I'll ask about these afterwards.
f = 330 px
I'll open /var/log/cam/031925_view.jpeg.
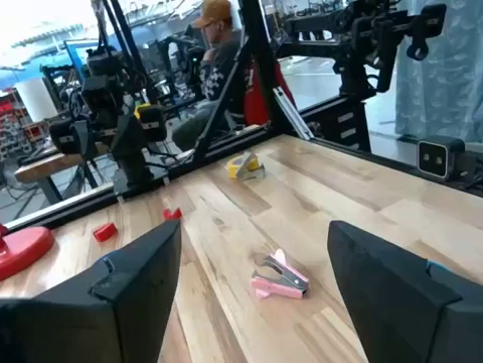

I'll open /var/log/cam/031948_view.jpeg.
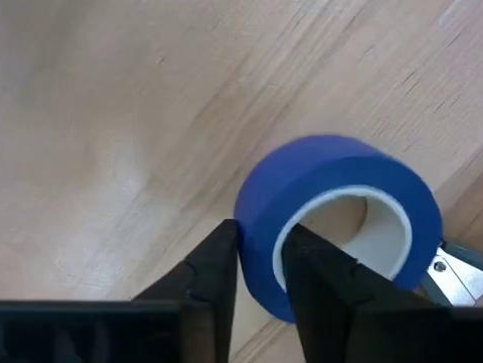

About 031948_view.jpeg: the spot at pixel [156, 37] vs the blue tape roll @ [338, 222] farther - the blue tape roll @ [338, 222]
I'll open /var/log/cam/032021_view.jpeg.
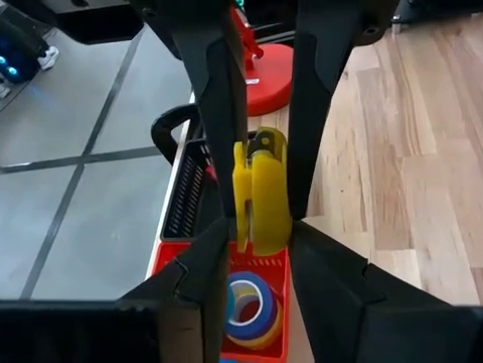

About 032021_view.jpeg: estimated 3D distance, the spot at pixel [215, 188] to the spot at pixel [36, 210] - 1958 millimetres
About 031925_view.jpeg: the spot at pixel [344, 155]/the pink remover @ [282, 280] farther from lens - the spot at pixel [344, 155]
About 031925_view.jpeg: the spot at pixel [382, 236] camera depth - 370 millimetres
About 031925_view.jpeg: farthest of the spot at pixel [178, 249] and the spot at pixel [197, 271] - the spot at pixel [197, 271]
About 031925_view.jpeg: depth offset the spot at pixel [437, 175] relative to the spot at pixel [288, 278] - 98 millimetres
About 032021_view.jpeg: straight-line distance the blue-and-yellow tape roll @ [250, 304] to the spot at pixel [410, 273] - 164 millimetres
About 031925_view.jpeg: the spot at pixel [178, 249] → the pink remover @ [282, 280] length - 251 millimetres
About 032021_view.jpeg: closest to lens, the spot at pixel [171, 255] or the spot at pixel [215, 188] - the spot at pixel [171, 255]
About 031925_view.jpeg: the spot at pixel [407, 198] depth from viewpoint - 424 millimetres
